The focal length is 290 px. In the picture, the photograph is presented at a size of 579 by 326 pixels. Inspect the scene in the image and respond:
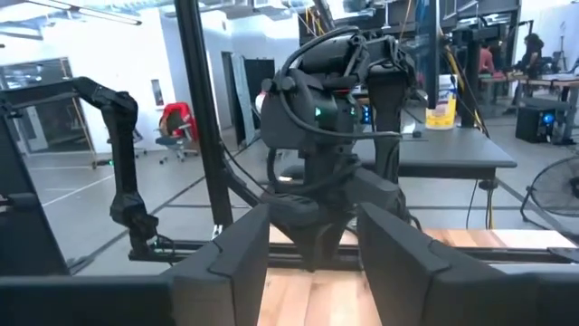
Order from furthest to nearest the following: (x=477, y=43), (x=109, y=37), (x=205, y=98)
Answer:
(x=109, y=37) → (x=477, y=43) → (x=205, y=98)

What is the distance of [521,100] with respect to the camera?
4.736 m

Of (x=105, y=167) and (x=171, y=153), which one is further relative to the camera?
(x=171, y=153)

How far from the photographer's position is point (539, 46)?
469.3 cm

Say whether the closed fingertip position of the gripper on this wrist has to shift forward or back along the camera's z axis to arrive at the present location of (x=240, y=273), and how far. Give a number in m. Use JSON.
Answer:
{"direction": "back", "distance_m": 0.046}

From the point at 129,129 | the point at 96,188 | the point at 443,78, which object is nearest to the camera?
the point at 129,129

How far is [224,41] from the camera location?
524.8 cm

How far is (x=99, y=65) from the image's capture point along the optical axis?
4821mm

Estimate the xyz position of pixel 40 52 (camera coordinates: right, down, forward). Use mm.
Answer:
(-3854, -1747, 4540)

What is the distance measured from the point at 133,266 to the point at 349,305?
2.123 metres

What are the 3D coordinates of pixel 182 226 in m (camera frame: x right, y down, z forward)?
(-0.973, 0.578, 2.724)

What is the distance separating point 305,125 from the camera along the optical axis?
0.271m

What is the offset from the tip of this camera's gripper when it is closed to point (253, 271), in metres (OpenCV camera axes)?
(-0.019, 0.009, -0.032)

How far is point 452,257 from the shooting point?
0.065m

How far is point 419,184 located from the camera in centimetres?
320.0

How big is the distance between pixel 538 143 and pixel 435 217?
3.085 meters

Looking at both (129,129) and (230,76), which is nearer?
(129,129)

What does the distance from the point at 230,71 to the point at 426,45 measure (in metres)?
4.961

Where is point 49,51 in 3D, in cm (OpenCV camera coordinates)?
(-374.1, -178.9, 457.3)

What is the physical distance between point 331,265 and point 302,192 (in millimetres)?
372

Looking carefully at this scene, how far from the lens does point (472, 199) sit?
2.611 metres

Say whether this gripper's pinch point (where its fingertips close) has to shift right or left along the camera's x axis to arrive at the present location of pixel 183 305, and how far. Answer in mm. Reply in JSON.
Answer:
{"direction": "left", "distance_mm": 23}

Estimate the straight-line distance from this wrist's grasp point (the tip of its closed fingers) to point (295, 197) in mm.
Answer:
200

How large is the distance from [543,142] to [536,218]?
270.4 cm

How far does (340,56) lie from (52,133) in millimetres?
6347

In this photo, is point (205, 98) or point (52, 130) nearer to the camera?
point (205, 98)

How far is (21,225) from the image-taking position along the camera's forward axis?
1.879 metres
